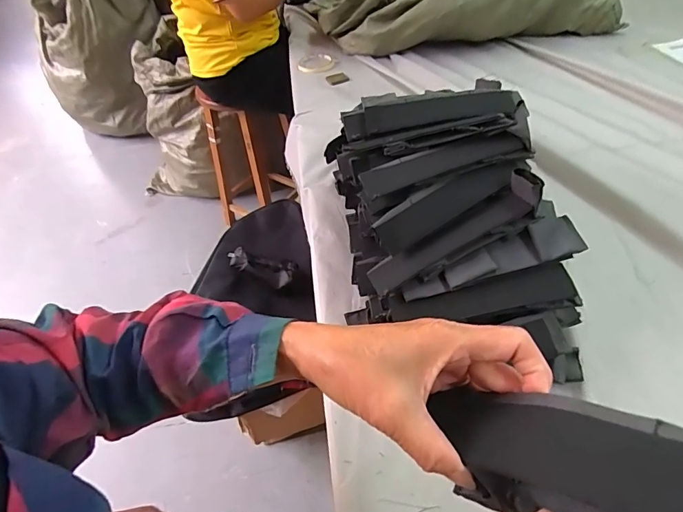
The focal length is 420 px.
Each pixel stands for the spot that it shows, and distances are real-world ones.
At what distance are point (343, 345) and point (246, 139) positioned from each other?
4.114 ft

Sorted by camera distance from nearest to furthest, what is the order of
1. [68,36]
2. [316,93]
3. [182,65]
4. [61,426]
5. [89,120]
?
[61,426] → [316,93] → [182,65] → [68,36] → [89,120]

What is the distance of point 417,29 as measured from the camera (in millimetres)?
967

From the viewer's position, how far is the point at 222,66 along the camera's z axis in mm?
1144

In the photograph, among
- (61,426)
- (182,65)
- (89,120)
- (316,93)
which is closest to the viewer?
(61,426)

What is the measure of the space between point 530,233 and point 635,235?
0.254 metres

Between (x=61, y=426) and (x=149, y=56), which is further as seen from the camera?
(x=149, y=56)

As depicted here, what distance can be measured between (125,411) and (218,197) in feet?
5.359

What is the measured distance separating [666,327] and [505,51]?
759 millimetres

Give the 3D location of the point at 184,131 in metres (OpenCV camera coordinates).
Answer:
(-0.610, -0.487, 1.618)

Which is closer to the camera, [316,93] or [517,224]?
[517,224]

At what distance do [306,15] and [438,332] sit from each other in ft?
4.352

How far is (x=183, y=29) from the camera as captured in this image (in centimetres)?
113.5

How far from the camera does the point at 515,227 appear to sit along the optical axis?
1.451 ft

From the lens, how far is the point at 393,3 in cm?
95.2

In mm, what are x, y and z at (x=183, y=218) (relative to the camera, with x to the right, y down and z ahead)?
(-737, -176, 1952)

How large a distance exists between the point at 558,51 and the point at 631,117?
308 mm

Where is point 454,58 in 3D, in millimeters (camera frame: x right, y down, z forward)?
(280, -488, 1018)

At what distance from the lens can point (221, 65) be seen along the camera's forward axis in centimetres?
114.6

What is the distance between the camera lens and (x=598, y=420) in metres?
0.195

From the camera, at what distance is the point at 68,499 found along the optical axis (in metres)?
0.231

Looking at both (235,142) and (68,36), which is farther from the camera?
(68,36)

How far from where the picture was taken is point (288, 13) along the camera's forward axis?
52.70 inches
